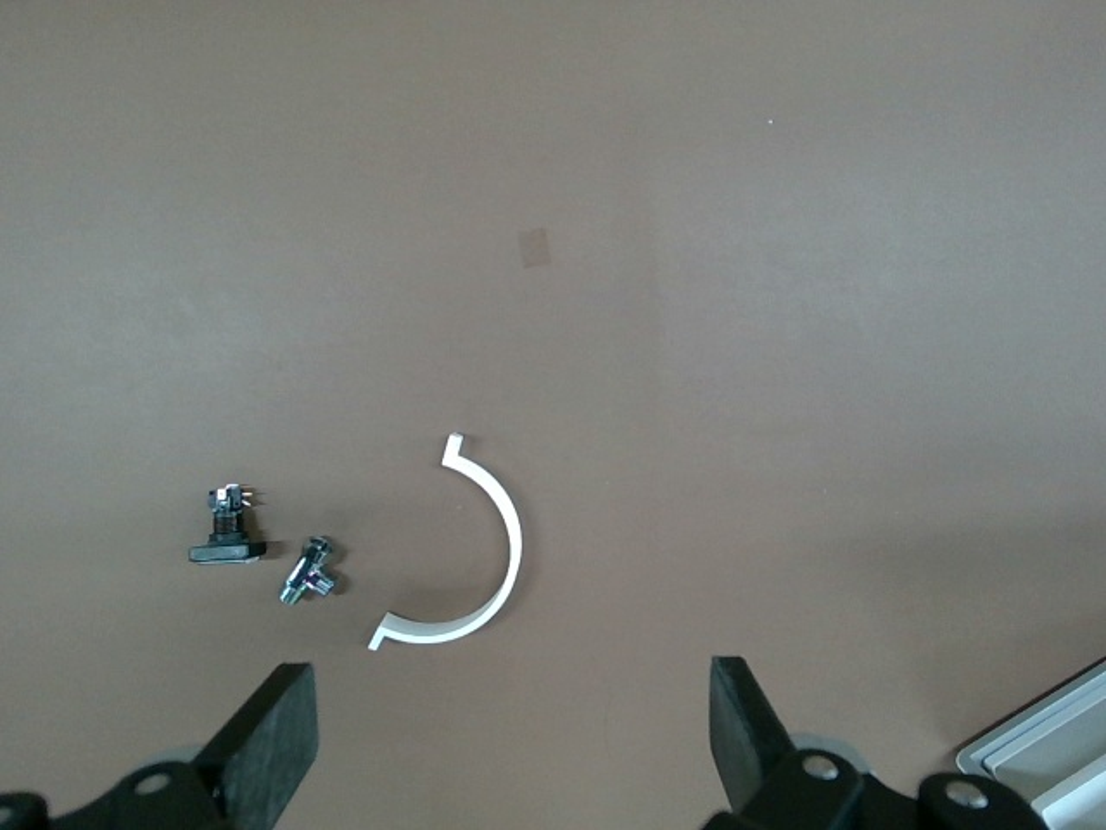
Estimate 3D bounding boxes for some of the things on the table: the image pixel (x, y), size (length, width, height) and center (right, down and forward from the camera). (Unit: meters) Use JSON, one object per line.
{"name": "silver metal fitting", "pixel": [308, 573], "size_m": [0.061, 0.036, 0.017], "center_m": [-0.201, 0.135, 0.566]}

